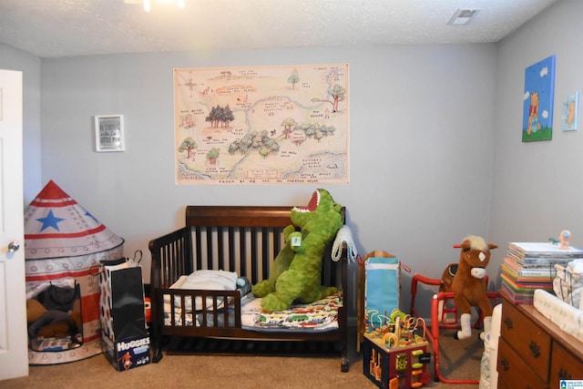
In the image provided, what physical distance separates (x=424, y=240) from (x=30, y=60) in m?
3.33

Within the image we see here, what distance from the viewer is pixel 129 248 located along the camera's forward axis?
3326 millimetres

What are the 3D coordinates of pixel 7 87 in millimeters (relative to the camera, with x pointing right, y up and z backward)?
(-1613, 606, -2340)

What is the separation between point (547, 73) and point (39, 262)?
10.6 feet

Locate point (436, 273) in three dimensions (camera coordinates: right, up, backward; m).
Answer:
(1.11, -0.60, -3.13)

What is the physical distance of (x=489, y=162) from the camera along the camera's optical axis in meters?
3.04

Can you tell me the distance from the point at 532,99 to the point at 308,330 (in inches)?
76.2

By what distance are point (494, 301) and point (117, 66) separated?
10.8 ft

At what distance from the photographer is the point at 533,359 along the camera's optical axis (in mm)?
1553

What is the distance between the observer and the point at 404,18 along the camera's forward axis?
2490 millimetres

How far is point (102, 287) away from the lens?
8.56 ft

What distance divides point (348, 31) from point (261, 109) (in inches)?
33.3

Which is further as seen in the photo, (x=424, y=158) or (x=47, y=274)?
(x=424, y=158)

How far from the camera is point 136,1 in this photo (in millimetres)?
2102

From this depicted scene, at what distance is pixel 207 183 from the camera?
3.21 metres

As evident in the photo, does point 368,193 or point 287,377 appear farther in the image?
point 368,193

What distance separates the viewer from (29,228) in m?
2.67

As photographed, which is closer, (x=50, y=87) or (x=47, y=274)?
(x=47, y=274)

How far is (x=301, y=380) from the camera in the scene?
2.36 metres

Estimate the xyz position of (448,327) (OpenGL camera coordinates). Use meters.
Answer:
(1.02, -0.86, -2.67)

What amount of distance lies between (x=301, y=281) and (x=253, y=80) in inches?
60.6
